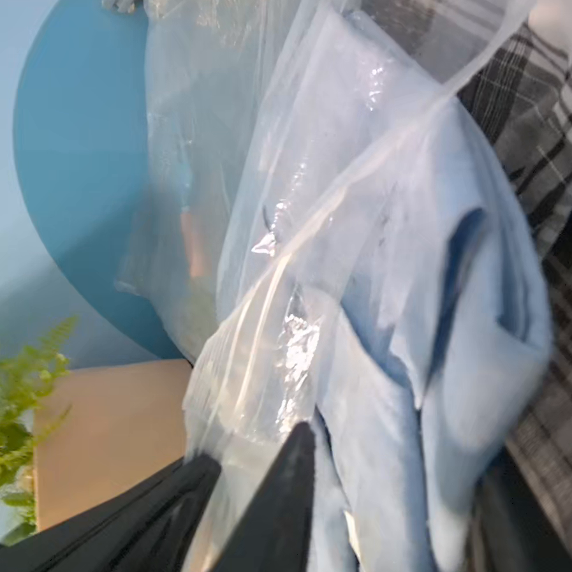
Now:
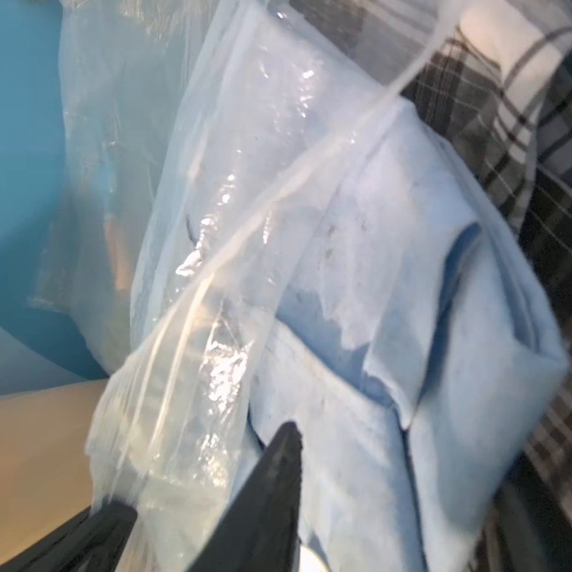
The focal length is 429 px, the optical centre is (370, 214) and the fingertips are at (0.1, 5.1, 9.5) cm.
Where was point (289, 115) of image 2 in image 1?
[356, 110]
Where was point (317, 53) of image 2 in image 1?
[385, 53]
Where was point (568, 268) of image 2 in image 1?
out of view
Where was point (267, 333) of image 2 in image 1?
[329, 311]
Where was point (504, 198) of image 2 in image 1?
[554, 185]
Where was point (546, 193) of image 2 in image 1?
out of view
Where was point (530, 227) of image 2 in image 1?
out of view
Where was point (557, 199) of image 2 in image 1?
out of view
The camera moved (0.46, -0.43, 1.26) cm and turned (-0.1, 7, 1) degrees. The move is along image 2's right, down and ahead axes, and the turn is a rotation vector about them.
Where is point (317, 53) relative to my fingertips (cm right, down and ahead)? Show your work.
Match in image 1: (385, 53)
Lens distortion: small, but non-square pixels can throw off triangulation
Estimated depth: about 13.8 cm
Right of the camera: about -1.7 cm
Down from the camera: about -4.8 cm
Offset = (right, down, depth) - fingertips = (-1.7, -4.8, 13.8) - (0.1, 5.1, 9.5) = (-1.8, -9.9, 4.3) cm
Is that point where the fingertips would close? no
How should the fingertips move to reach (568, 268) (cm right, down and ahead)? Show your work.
Match in image 1: out of view, so can't triangulate
Estimated depth: about 12.4 cm
Right of the camera = (x - centre x) * depth / focal length = (568 - 370) * 12.4 / 429 = 5.7 cm
Down from the camera = (y - centre y) * depth / focal length = (268 - 214) * 12.4 / 429 = 1.6 cm
Offset = (right, down, depth) - fingertips = (5.7, 1.6, 12.4) - (0.1, 5.1, 9.5) = (5.6, -3.5, 2.9) cm
Is that point where the fingertips would close? no
